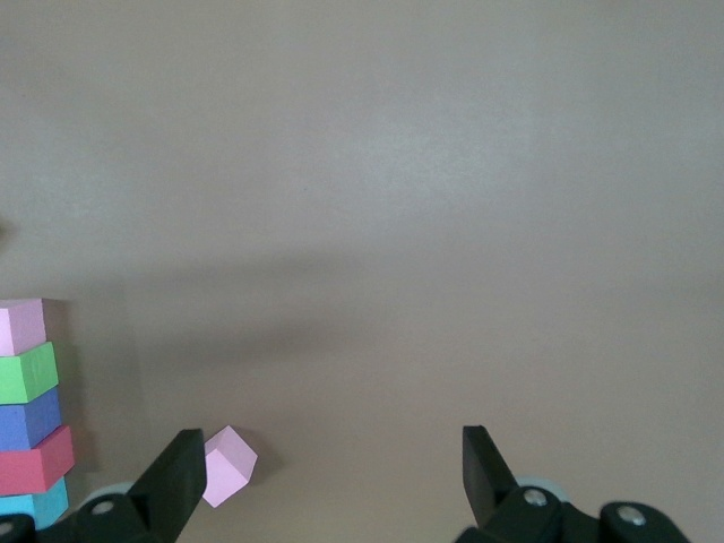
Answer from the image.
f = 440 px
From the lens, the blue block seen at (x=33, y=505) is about 0.541 m away.
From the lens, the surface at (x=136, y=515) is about 0.100 m away.
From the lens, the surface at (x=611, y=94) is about 0.546 m away.
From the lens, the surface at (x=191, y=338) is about 0.587 m away.
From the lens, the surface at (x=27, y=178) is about 0.547 m away.
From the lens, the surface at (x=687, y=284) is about 0.589 m away.
